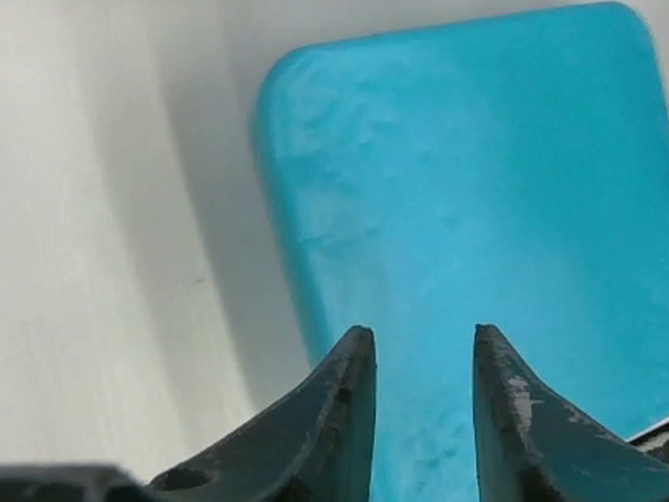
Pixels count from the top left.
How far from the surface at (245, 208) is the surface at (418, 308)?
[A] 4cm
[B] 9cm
B
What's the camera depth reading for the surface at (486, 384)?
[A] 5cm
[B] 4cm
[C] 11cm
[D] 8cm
C
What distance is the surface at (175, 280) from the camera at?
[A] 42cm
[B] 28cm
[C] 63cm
B
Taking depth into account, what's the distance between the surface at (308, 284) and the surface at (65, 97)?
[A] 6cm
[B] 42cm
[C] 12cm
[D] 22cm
C
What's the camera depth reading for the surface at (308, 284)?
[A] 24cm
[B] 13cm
A
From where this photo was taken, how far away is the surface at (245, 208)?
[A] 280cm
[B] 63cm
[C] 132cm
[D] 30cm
D
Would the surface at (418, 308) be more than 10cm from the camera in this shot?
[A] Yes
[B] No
A
